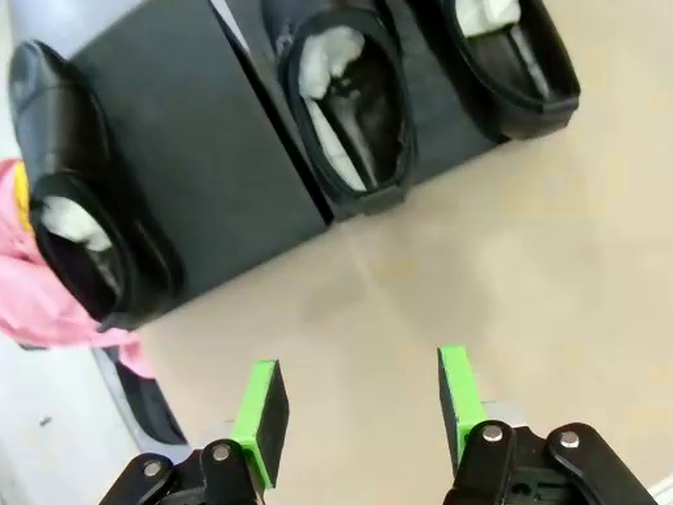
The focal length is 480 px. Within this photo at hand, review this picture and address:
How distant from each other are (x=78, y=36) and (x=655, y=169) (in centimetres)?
195.8

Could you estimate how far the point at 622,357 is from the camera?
1.261 feet

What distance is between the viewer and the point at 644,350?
380 mm

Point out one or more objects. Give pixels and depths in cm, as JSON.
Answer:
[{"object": "stand", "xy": [184, 146], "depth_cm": 37.1}, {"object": "shoes", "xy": [85, 192], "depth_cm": 30.0}]

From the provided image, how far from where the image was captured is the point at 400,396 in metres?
0.425

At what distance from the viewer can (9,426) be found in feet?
5.408

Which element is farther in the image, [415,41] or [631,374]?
[631,374]

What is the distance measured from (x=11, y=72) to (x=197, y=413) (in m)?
0.379

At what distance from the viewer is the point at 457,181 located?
0.414 metres

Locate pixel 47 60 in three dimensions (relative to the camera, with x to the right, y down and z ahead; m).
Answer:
(-0.246, -0.160, 0.329)

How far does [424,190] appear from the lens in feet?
1.377

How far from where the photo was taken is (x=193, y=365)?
18.24 inches

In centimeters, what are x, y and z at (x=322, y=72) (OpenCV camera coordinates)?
(-1.0, -11.7, 29.6)

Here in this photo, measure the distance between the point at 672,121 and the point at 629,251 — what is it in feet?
0.458

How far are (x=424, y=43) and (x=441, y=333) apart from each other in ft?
0.815

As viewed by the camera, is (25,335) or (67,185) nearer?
(67,185)

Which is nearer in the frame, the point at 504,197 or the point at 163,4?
the point at 163,4

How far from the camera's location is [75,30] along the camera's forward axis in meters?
1.578
